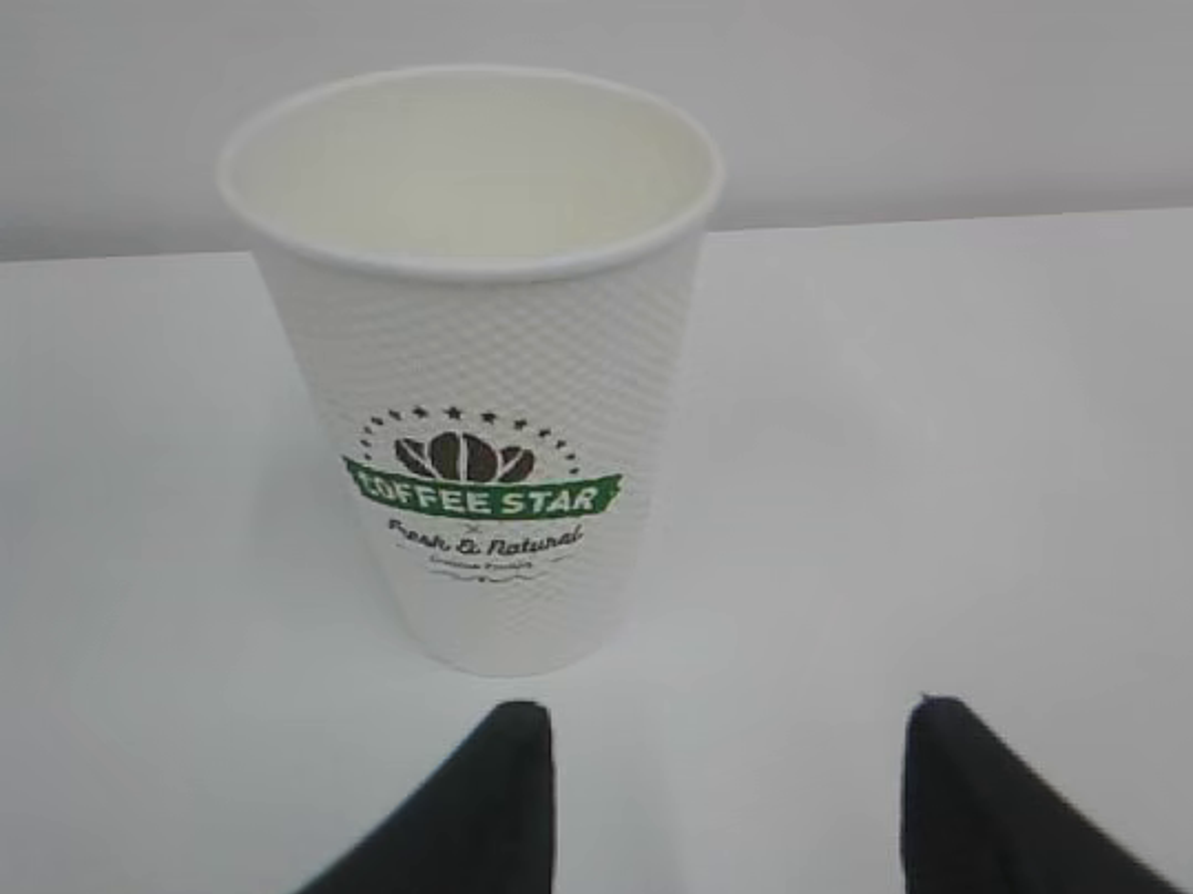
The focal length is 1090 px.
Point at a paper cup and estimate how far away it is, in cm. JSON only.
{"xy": [476, 377], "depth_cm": 18.8}
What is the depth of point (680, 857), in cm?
22.2
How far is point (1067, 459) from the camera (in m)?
0.329
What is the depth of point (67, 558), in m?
0.276
